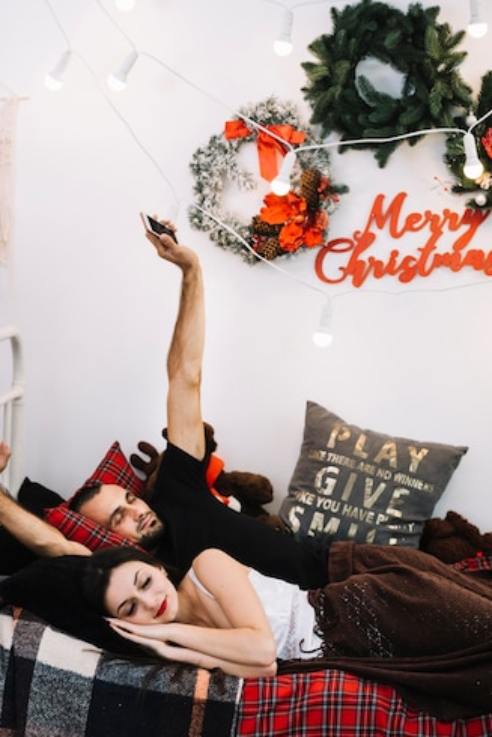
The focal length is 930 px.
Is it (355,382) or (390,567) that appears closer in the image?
(390,567)

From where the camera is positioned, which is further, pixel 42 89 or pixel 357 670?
pixel 42 89

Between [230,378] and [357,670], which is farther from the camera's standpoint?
[230,378]

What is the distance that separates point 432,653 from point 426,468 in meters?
0.65

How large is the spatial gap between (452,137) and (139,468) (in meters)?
1.29

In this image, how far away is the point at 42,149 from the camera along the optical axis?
2.86m

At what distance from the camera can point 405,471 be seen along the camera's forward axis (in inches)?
98.8

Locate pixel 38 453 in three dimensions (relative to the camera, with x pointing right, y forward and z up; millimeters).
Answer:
(-656, 2924, -269)

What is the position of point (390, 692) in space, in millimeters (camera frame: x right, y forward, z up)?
(294, 1882, -660)

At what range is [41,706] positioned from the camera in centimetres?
190

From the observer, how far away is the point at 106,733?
187cm

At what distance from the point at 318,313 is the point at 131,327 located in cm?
58

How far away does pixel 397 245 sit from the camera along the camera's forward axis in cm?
270

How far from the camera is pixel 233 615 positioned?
2005 mm

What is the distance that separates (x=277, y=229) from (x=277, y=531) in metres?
0.88

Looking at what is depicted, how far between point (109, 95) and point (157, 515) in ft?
4.21

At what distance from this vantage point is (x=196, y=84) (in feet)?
9.10

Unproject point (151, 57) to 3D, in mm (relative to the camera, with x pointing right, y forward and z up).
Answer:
(-282, 2785, 922)

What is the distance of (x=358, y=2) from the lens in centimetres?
264

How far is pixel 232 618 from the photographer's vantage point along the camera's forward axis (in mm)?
2007

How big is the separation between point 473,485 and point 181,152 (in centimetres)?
130
